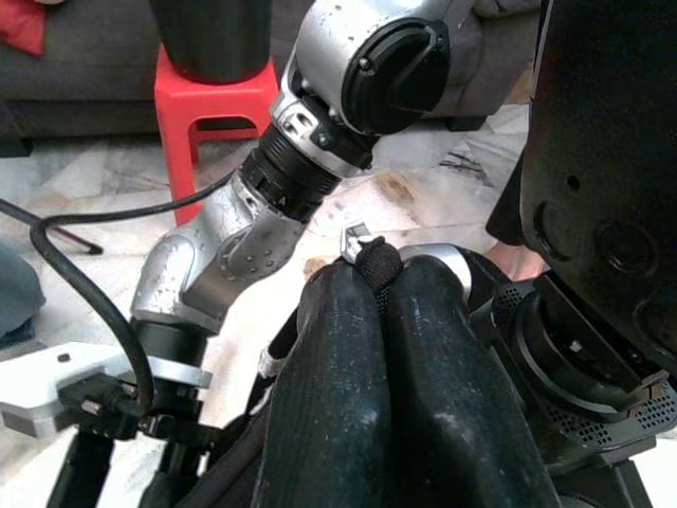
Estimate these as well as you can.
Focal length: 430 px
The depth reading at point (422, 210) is 1170 mm.
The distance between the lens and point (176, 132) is 920 mm.
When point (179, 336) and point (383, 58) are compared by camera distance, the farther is point (179, 336).
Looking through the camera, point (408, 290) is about 80 mm away.
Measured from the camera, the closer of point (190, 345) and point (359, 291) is point (359, 291).
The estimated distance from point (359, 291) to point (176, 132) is 950 mm.
